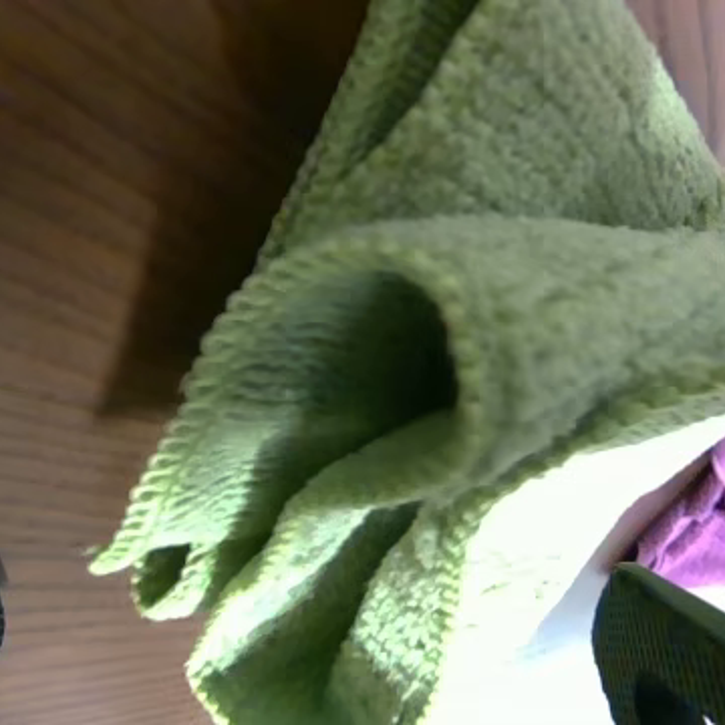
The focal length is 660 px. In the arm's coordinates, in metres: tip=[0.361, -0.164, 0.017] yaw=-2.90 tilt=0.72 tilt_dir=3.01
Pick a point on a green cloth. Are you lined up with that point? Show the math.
Green cloth: at (512, 309)
Spot straight below the gripper: (281, 591)
Error right in the image ≈ 0.010 m
Error up in the image ≈ 0.055 m
Image right, in the arm's axes = (cos(yaw), sin(yaw)) = (cos(-2.90), sin(-2.90)) = (-0.971, -0.239)
Image up, in the arm's axes = (-sin(yaw), cos(yaw)) = (0.239, -0.971)
Move = error right · image right + error up · image up = 0.010 · (-0.971, -0.239) + 0.055 · (0.239, -0.971) = (0.003, -0.056) m
Goal = tip + move = (0.361, -0.164) + (0.003, -0.056) = (0.364, -0.220) m
Distance to move = √(0.003² + (-0.056)²) = 0.056 m
Lined up (within 0.02 m)? 0.056 ≥ 0.02, so no
